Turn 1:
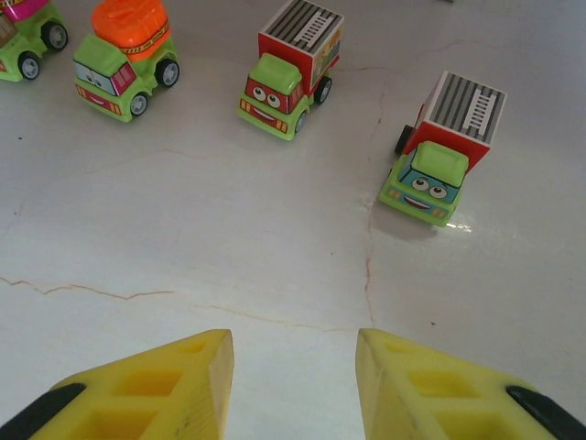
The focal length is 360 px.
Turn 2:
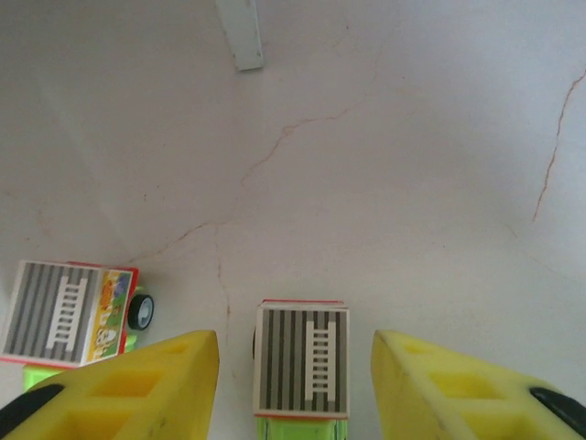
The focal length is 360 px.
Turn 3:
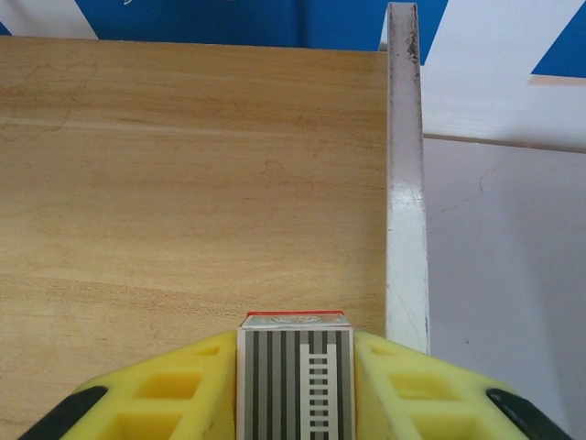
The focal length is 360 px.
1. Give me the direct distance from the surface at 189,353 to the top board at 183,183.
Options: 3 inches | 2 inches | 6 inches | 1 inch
3 inches
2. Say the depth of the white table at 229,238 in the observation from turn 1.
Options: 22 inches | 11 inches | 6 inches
6 inches
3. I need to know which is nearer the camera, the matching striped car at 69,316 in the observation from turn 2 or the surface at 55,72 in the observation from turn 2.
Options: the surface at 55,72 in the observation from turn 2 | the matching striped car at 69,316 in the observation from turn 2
the matching striped car at 69,316 in the observation from turn 2
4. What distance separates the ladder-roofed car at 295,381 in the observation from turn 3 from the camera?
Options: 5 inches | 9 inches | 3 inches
3 inches
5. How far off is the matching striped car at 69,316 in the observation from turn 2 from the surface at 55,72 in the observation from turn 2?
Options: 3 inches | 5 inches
5 inches
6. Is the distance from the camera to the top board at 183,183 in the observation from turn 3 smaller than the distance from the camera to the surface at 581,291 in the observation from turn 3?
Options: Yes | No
Yes
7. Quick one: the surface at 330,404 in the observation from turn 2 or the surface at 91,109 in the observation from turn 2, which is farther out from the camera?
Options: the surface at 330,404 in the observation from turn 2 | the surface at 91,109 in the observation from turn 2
the surface at 91,109 in the observation from turn 2
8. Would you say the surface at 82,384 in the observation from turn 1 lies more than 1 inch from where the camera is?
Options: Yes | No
Yes
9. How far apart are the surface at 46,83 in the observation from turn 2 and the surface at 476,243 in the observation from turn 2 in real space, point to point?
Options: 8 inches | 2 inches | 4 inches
8 inches
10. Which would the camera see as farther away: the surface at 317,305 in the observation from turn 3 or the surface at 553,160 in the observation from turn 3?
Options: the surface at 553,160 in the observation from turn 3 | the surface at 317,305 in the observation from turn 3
the surface at 553,160 in the observation from turn 3
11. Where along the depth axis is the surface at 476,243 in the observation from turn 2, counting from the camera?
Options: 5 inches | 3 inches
5 inches
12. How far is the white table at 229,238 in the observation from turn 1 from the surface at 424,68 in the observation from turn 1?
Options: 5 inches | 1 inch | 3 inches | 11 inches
5 inches
